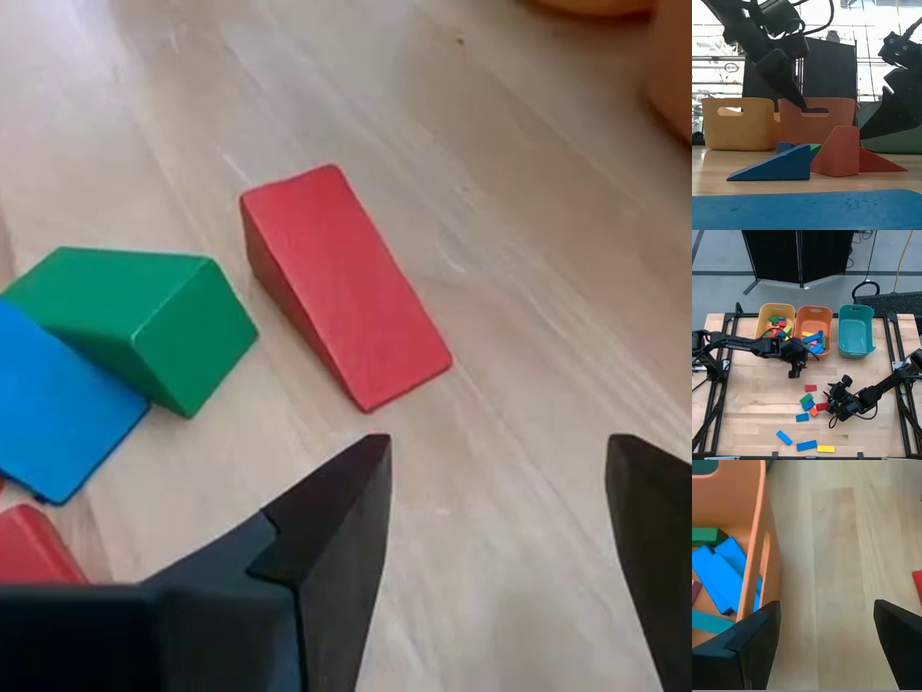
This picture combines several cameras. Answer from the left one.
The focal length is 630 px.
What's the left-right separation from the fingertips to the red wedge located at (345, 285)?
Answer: left: 3.6 centimeters
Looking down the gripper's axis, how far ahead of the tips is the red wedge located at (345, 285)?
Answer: 6.1 centimeters
